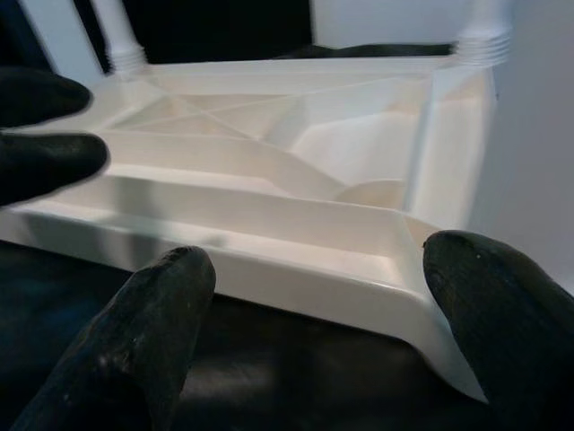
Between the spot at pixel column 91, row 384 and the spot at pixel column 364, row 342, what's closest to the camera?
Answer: spot at pixel column 91, row 384
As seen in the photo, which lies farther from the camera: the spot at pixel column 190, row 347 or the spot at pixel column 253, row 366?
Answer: spot at pixel column 253, row 366
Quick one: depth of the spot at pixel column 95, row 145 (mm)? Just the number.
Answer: 125
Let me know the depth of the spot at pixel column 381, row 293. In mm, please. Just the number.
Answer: 136
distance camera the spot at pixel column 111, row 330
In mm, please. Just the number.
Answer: 63
